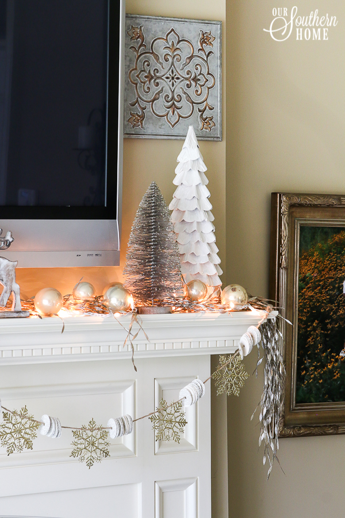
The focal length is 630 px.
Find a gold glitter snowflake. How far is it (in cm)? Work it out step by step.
Pixel: (90, 444)
Edge pixels: (88, 468), (92, 419)
Size in the image = √((92 - 88)² + (468 - 419)²) = 49 px
Physical size ≈ 11.7 cm
Distance = focal length · physical size / size in the image = 630 · 11.7 / 49 = 150.4 cm
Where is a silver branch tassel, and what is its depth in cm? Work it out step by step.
Pixel: (271, 392)
Edge pixels: (267, 478), (272, 318)
Size in the image = √((272 - 267)² + (478 - 318)²) = 160 px
Physical size ≈ 39.4 cm
Distance = focal length · physical size / size in the image = 630 · 39.4 / 160 = 155.1 cm
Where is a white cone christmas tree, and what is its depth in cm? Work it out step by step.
Pixel: (194, 217)
Edge pixels: (190, 126), (202, 281)
Size in the image = √((202 - 190)² + (281 - 126)²) = 155 px
Physical size ≈ 37.8 cm
Distance = focal length · physical size / size in the image = 630 · 37.8 / 155 = 153.6 cm
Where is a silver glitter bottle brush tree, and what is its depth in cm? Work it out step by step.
Pixel: (153, 256)
Edge pixels: (152, 182), (153, 312)
Size in the image = √((153 - 152)² + (312 - 182)²) = 130 px
Physical size ≈ 30.4 cm
Distance = focal length · physical size / size in the image = 630 · 30.4 / 130 = 147.3 cm
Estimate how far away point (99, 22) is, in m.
1.486
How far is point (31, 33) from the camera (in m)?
1.461
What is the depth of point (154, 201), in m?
1.478
